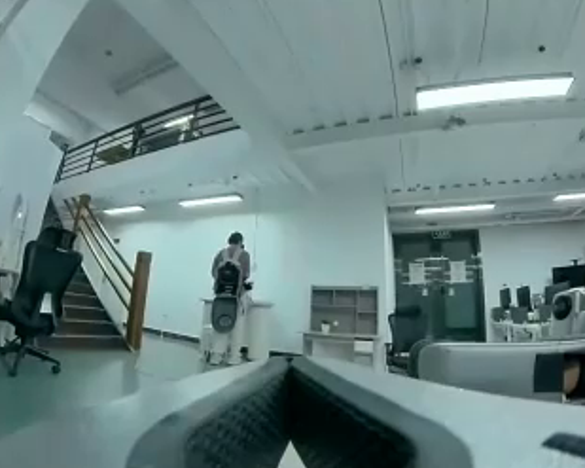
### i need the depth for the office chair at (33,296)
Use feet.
5.5

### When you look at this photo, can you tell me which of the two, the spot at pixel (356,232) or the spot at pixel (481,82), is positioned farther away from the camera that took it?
spot at pixel (356,232)

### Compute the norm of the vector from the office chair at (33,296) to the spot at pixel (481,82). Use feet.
11.9

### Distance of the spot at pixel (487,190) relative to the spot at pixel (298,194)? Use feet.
10.2

